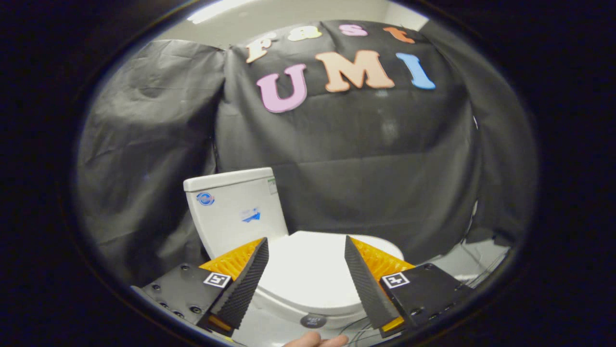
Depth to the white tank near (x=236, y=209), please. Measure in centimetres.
45.5 centimetres
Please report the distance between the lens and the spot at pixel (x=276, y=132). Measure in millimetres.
758 millimetres
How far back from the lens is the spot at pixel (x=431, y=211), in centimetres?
63.6 centimetres
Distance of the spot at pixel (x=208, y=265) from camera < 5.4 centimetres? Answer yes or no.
no
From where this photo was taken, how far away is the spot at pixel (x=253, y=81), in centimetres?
73.4 centimetres
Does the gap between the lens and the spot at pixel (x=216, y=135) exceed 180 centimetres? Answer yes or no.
no
